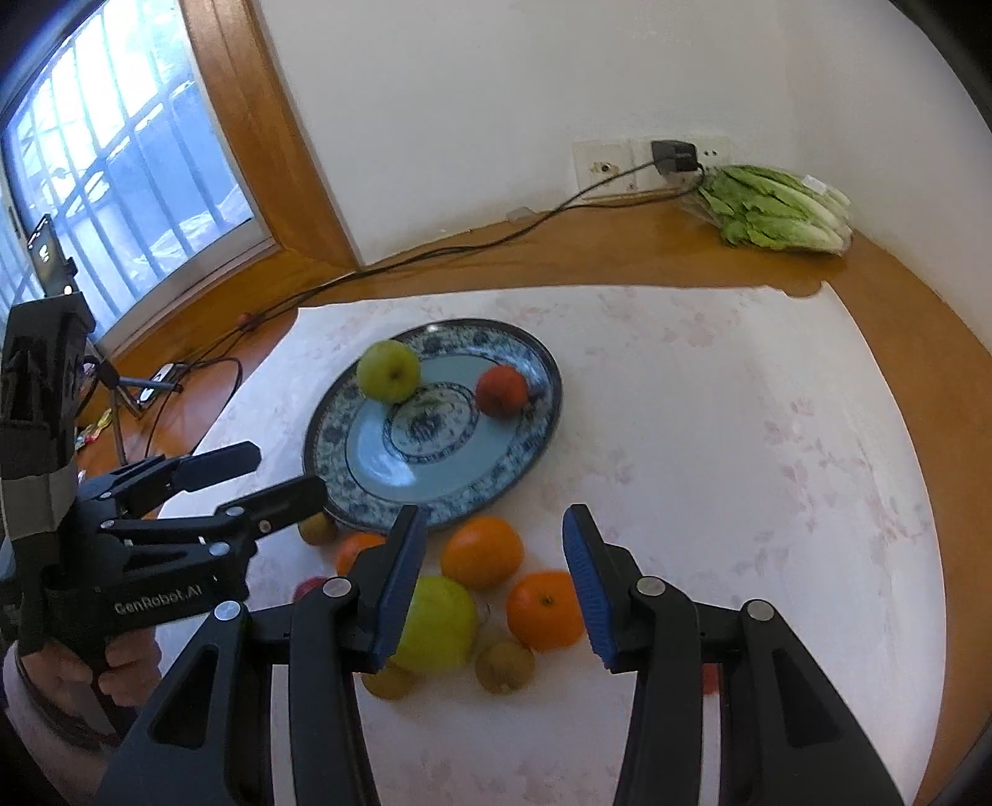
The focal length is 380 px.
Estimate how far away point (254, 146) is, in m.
0.317
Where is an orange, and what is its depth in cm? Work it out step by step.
Pixel: (483, 552)
Endpoints: (457, 530), (506, 579)
Size in the image = √((506 − 457)² + (579 − 530)²) = 69 px
Physical size ≈ 3.1 cm
Distance = focal length × physical size / size in the image = 380 × 3.1 / 69 = 17.1 cm
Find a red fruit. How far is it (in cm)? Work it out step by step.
Pixel: (501, 395)
Endpoints: (502, 365), (502, 418)
Size in the image = 418 − 365 = 53 px
Physical size ≈ 3.1 cm
Distance = focal length × physical size / size in the image = 380 × 3.1 / 53 = 22.2 cm
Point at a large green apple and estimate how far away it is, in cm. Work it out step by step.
Pixel: (387, 367)
Endpoints: (388, 340), (388, 403)
Size in the image = 403 − 340 = 63 px
Physical size ≈ 4.2 cm
Distance = focal length × physical size / size in the image = 380 × 4.2 / 63 = 25.3 cm
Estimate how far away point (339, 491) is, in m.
0.217
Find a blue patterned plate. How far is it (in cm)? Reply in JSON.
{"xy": [428, 451], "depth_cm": 22.9}
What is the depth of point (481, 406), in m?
0.225
